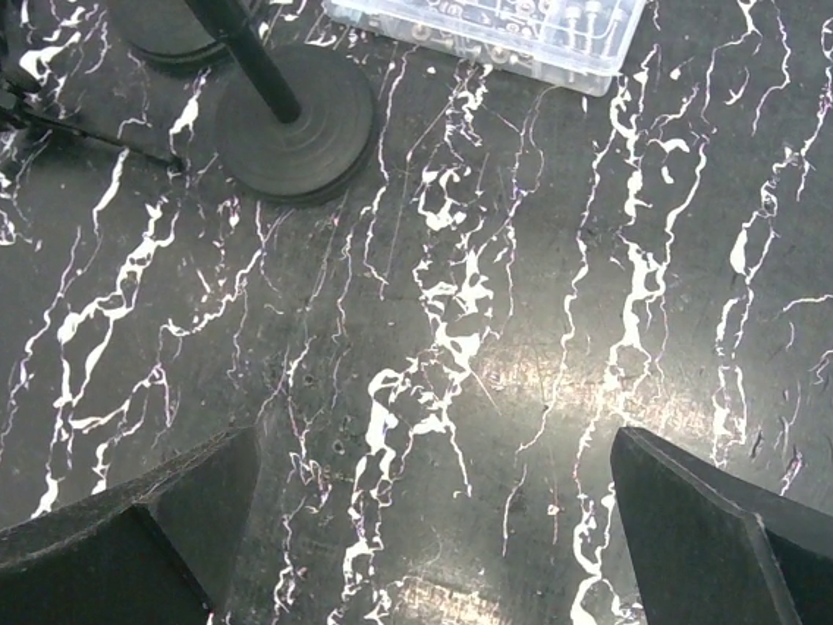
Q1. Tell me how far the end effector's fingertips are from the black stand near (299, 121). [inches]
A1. About 12.7 in.

